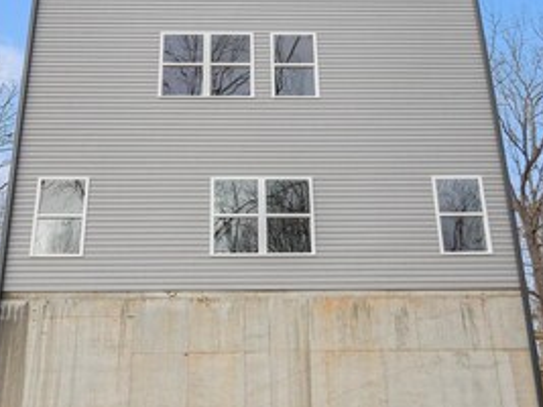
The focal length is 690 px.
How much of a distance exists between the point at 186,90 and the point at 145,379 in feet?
16.8

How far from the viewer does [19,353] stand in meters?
10.9

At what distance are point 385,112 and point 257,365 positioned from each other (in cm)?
504

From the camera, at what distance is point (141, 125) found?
1225 centimetres

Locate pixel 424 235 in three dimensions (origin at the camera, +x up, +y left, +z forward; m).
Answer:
(-0.52, -2.58, 11.85)

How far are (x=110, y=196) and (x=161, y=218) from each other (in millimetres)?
953

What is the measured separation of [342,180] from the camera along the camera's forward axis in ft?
39.7

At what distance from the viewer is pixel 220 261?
1151 centimetres

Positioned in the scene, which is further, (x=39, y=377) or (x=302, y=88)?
(x=302, y=88)

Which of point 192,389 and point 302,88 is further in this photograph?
point 302,88

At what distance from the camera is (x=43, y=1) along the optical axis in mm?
13051

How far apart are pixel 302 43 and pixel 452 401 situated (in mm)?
6851

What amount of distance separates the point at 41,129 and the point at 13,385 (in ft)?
14.2

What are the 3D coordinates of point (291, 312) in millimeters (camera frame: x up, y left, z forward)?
(-1735, -319, 11272)

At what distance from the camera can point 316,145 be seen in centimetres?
1235

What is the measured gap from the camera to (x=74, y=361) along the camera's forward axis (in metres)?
10.9

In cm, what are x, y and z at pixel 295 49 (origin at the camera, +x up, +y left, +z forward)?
(293, -46, 1308)

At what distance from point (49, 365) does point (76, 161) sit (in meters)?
3.41

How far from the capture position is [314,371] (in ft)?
36.2

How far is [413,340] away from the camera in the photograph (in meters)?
11.2
